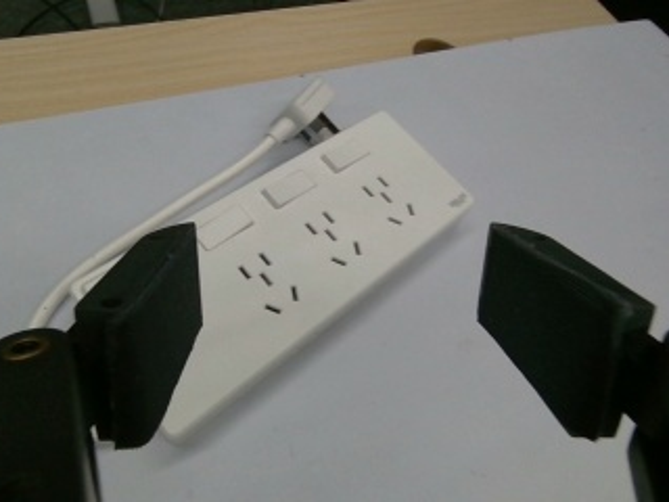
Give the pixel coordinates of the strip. x=329, y=245
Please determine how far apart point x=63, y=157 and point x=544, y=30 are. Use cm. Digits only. 46
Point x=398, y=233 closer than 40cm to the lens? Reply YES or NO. YES.
